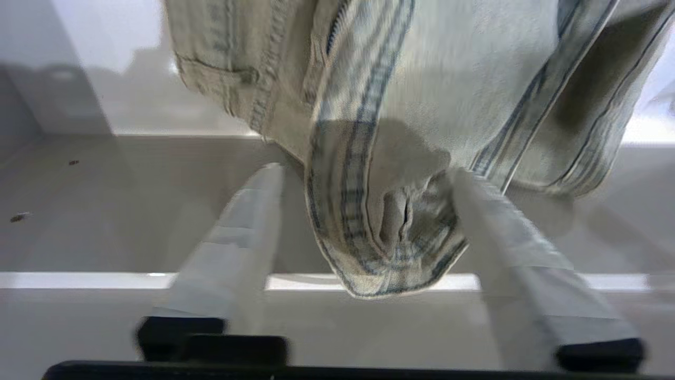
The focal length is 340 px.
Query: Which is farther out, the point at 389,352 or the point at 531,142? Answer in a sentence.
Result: That's the point at 531,142.
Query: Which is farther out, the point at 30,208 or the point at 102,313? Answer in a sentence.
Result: That's the point at 30,208.
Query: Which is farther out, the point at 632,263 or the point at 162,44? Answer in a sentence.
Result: That's the point at 162,44.
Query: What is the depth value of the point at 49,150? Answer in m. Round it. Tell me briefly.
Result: Around 0.29m.
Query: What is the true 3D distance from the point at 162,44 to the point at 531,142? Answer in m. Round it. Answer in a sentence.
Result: They're about 0.27m apart.
